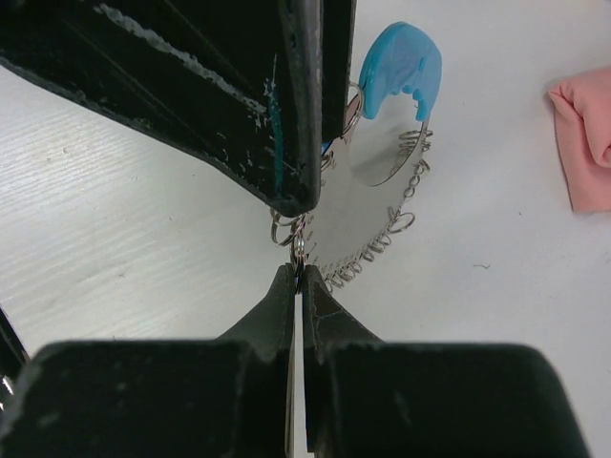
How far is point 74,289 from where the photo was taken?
22.0cm

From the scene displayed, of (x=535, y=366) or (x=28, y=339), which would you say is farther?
(x=28, y=339)

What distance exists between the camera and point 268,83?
73 mm

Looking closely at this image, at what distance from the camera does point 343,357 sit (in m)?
0.034

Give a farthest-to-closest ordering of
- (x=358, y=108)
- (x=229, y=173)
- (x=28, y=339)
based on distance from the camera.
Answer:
(x=28, y=339) > (x=358, y=108) > (x=229, y=173)

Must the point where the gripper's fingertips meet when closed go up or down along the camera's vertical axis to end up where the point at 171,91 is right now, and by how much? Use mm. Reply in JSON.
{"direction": "up", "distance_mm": 47}

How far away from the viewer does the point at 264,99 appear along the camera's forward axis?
0.249 ft

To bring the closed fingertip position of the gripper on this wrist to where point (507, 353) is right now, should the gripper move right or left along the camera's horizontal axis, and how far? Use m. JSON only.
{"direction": "right", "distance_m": 0.020}

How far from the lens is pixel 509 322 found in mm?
307

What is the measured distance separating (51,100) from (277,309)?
20.9 centimetres

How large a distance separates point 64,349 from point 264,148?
0.062 metres

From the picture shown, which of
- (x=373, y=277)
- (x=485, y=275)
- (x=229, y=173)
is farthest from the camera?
(x=485, y=275)

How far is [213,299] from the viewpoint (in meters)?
0.242

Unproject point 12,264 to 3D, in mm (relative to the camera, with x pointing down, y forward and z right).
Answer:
(20, 212, -168)

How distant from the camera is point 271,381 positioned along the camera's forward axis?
4.7cm

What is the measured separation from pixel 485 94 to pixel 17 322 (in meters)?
0.363

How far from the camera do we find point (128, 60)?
3.00 inches

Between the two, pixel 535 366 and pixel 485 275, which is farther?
pixel 485 275

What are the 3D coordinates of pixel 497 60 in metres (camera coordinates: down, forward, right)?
(-0.140, 0.304, 0.159)

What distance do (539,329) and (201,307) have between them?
28.1 cm

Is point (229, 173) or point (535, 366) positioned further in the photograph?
point (229, 173)

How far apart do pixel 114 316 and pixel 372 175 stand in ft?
0.641

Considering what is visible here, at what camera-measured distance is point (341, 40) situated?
0.325 feet

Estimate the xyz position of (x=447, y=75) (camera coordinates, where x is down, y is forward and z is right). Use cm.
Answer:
(-12.1, 29.0, 11.1)

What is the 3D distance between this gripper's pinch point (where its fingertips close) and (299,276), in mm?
16

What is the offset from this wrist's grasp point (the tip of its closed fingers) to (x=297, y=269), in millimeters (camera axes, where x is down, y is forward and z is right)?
(-2, -12, -1)

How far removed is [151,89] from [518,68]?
330 millimetres
